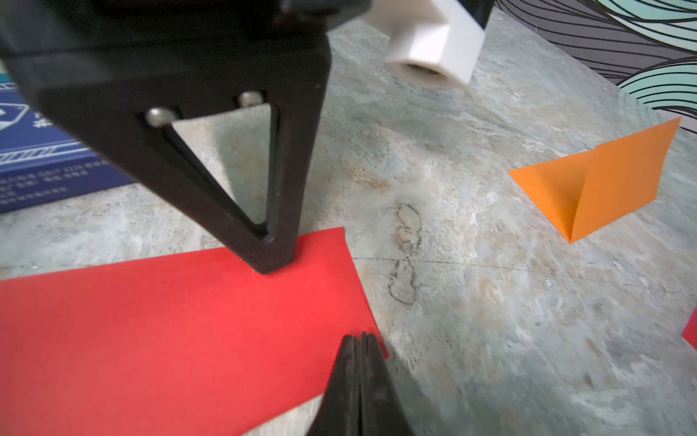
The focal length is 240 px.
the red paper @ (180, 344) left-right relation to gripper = left
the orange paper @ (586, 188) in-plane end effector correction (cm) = 13.7 right, 3.6 up
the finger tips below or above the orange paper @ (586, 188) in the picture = below
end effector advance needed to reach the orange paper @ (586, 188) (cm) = 7.5
